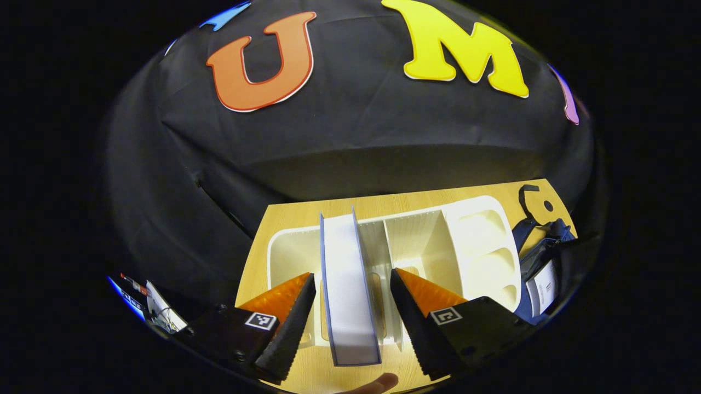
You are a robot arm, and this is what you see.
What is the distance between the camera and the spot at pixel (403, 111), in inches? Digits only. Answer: 11.8
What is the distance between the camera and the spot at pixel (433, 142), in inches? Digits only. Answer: 13.4
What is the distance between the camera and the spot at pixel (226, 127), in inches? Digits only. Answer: 12.7
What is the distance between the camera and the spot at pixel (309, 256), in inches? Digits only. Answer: 10.5
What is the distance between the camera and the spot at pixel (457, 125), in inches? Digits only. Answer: 11.7
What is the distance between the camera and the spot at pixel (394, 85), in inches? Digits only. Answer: 10.3
